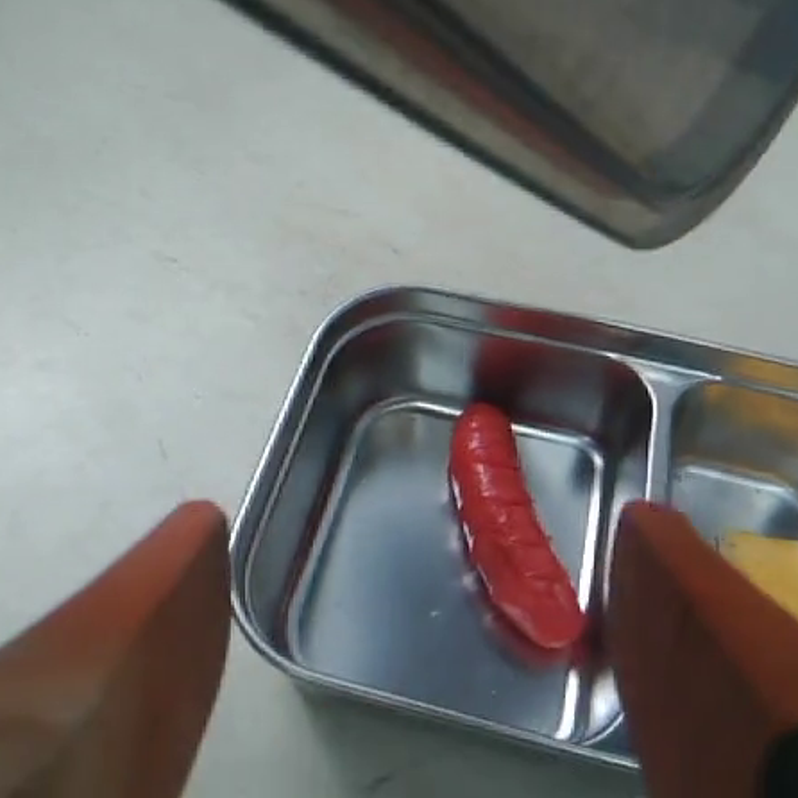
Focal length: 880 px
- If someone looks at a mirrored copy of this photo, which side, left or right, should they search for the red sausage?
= left
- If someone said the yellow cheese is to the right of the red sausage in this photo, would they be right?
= yes
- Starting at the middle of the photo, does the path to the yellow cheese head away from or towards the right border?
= towards
